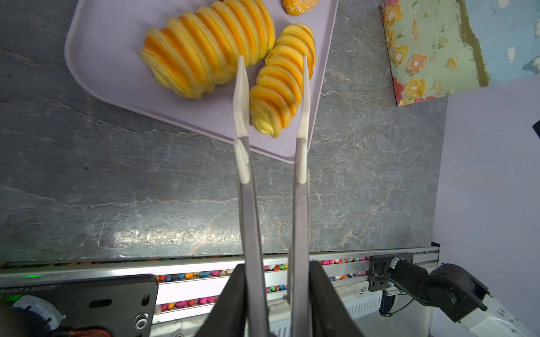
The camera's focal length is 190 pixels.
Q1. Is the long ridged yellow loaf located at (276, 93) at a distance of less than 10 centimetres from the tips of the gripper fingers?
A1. Nope.

